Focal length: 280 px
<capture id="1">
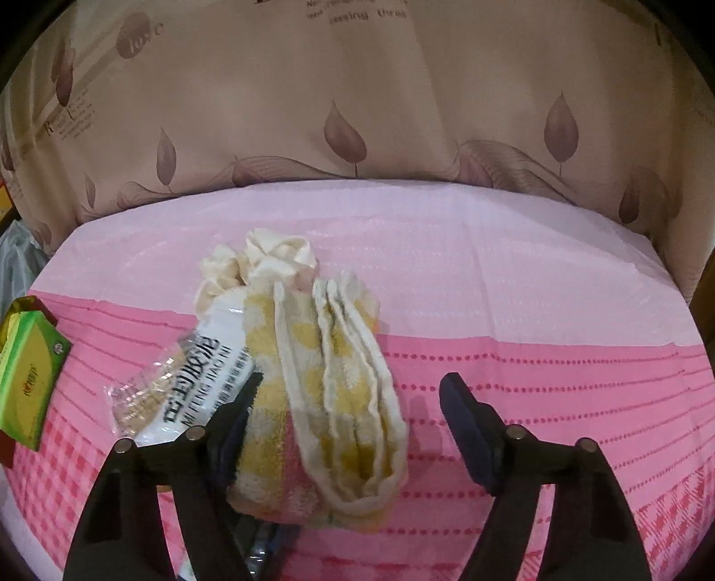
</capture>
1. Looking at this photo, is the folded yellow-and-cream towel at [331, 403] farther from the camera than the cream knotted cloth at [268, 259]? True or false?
False
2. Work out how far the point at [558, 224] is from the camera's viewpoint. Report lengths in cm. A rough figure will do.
25cm
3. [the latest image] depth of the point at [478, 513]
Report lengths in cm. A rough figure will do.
9cm
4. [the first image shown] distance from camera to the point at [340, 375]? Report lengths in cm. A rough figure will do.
10cm
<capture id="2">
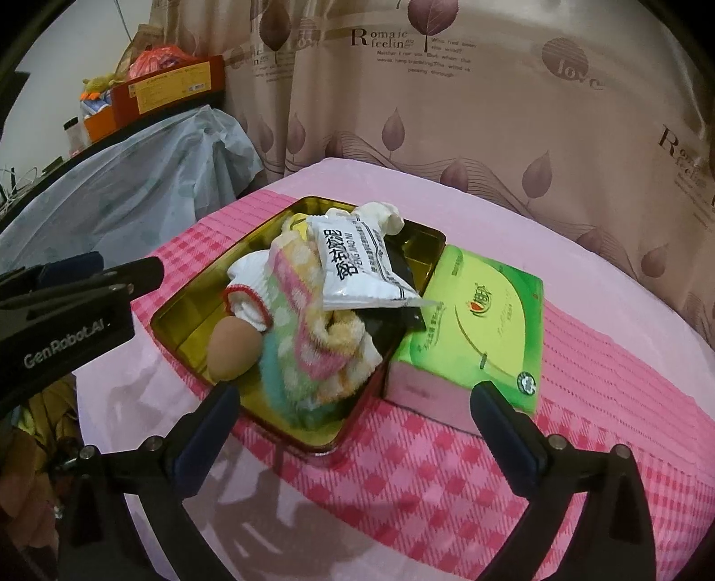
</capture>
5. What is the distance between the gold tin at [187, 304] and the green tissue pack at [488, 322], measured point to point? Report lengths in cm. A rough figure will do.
24cm
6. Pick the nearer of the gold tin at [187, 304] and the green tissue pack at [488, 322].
The green tissue pack
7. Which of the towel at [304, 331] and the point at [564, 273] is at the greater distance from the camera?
The point at [564, 273]
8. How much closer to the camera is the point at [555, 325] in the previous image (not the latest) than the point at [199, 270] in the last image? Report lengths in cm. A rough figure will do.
13cm
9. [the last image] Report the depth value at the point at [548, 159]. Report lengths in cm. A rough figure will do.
34cm
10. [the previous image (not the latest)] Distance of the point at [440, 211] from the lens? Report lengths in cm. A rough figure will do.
26cm
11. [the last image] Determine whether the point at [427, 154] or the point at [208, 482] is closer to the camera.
The point at [208, 482]
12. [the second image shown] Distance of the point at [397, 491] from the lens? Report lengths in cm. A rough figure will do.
14cm
